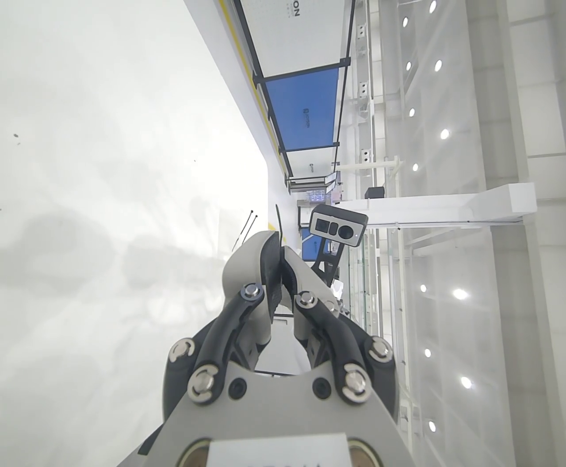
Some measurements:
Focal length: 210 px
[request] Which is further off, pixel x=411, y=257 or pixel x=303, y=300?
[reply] Pixel x=411, y=257.
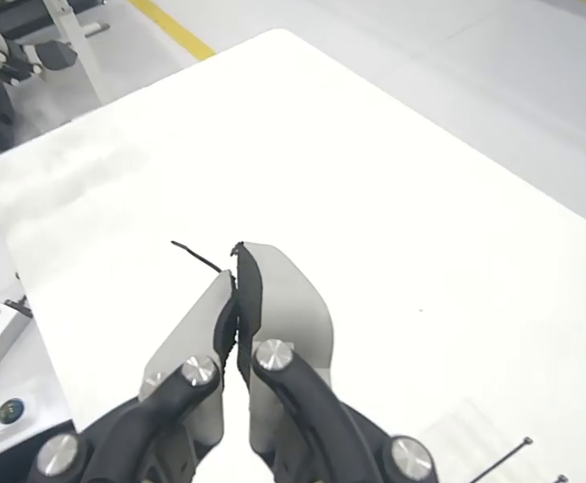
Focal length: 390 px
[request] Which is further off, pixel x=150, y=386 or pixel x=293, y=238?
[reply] Pixel x=293, y=238.
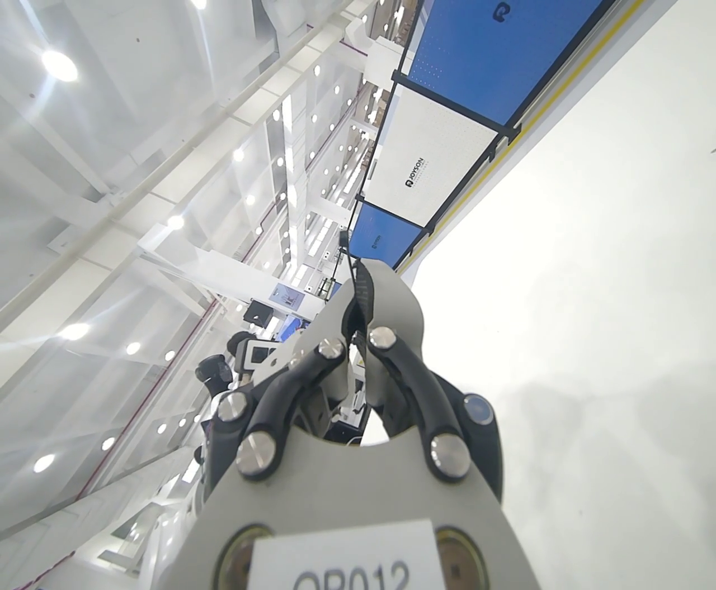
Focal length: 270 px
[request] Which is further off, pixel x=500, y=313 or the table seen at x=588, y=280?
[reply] Pixel x=500, y=313.
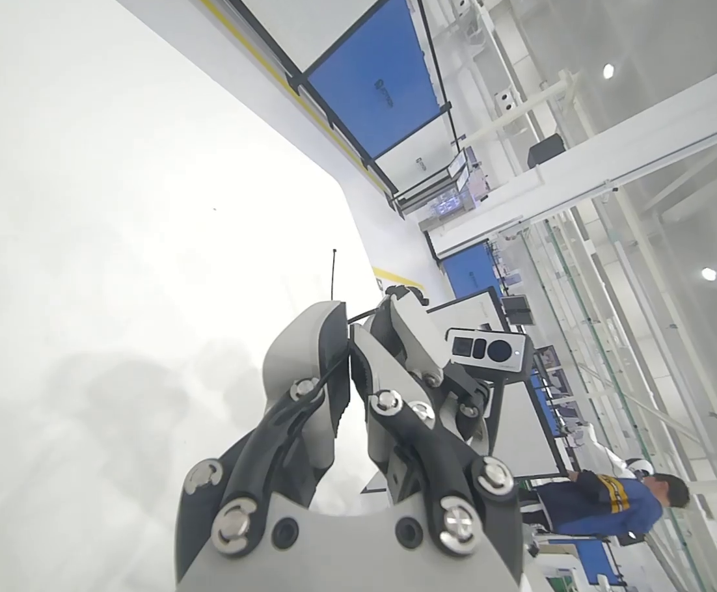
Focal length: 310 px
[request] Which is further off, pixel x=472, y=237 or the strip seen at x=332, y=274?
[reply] Pixel x=472, y=237.
